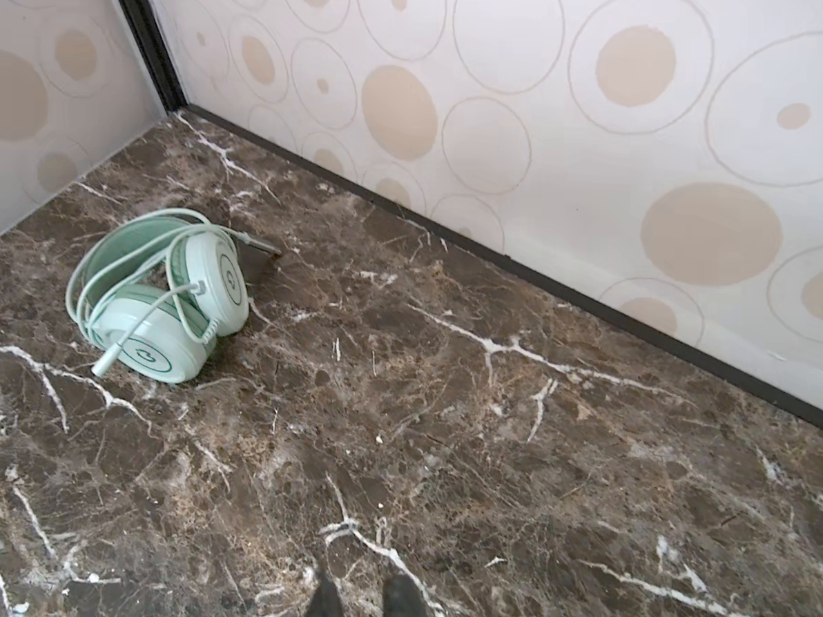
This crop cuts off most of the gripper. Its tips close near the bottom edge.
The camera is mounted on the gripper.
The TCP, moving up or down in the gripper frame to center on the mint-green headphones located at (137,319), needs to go 3.2 in down.
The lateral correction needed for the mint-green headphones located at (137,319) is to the left.
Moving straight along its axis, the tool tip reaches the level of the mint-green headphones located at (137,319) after 11.9 in.
